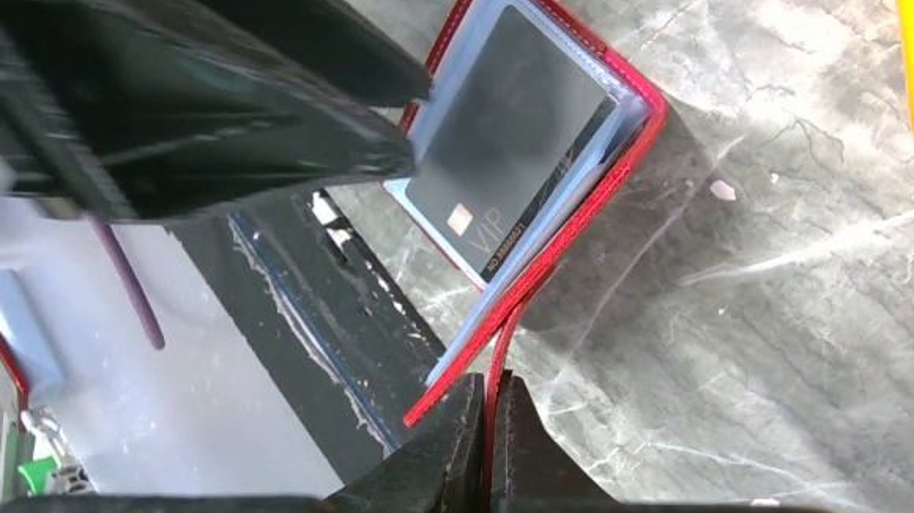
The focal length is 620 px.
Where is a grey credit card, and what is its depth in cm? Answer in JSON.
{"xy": [527, 110], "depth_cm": 21.2}
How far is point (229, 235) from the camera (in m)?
0.344
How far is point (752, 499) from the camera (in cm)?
20.8
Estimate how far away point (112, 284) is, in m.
0.462
